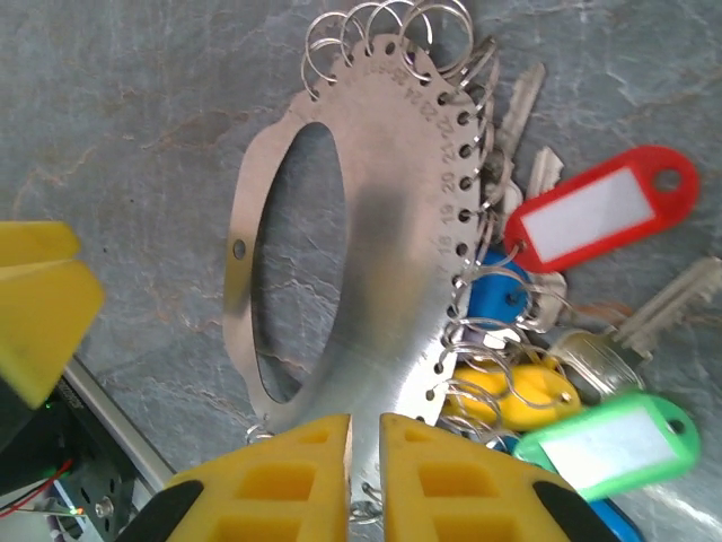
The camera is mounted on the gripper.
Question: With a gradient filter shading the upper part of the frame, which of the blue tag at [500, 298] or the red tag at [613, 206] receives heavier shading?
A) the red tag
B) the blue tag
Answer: A) the red tag

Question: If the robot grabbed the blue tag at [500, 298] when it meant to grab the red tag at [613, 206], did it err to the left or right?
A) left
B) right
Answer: A) left

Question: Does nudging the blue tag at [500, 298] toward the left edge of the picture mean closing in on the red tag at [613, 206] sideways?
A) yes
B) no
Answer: B) no

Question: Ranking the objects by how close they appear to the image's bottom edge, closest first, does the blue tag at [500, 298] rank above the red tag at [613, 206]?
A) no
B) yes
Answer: B) yes

